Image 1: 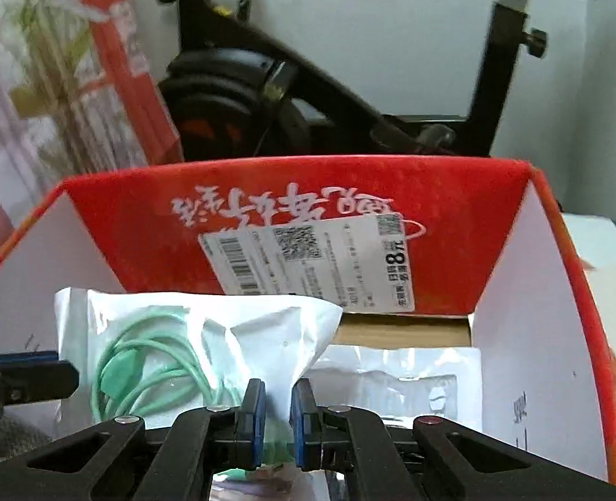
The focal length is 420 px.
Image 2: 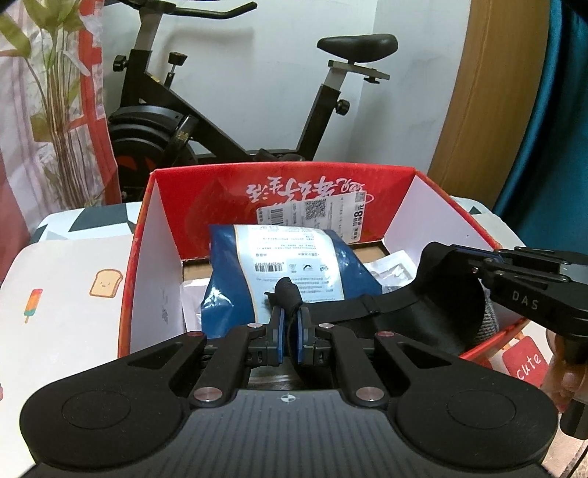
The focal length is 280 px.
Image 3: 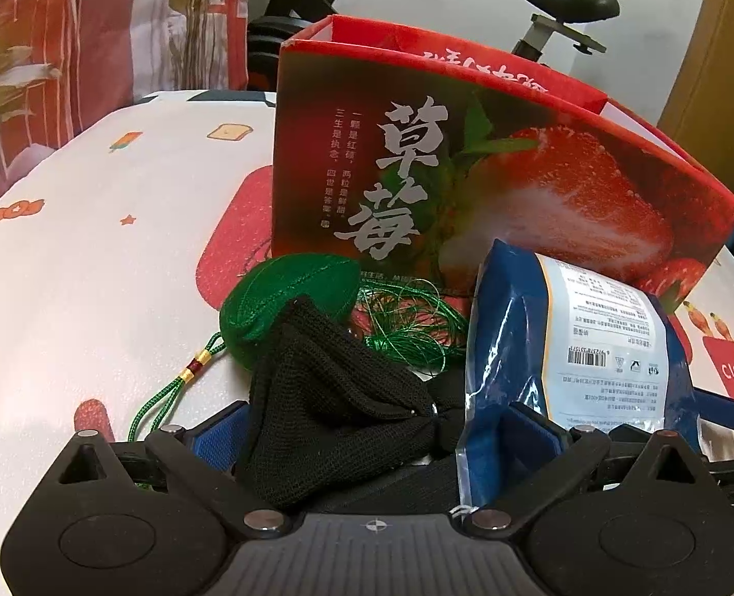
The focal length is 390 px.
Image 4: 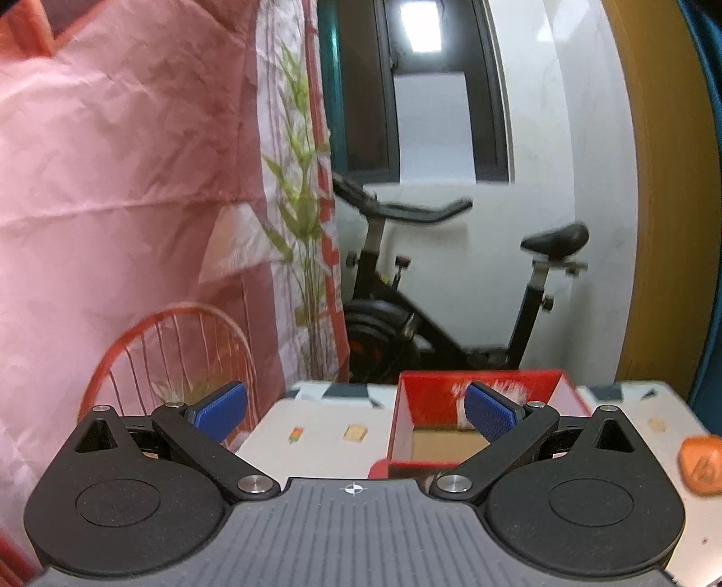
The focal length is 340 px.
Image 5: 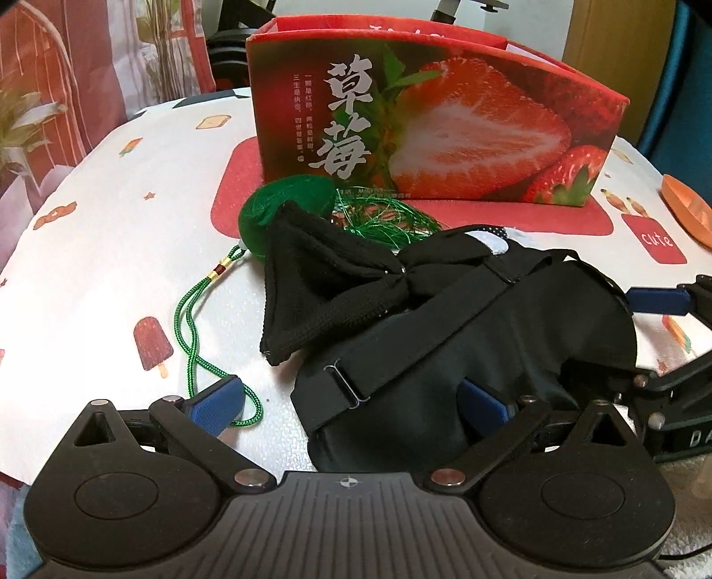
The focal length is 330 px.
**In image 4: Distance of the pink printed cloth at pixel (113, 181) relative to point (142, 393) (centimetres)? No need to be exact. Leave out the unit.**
26

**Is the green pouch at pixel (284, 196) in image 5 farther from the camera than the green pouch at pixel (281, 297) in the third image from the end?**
Yes.

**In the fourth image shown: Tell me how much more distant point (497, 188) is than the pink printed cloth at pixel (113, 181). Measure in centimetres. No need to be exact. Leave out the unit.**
91

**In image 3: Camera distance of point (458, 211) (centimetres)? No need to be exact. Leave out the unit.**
18

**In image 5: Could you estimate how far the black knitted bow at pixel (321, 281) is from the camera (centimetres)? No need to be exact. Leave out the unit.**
15

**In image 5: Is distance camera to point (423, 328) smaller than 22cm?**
Yes.

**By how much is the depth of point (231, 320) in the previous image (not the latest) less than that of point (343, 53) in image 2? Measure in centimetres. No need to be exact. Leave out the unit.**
9

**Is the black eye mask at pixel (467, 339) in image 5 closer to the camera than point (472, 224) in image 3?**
Yes.

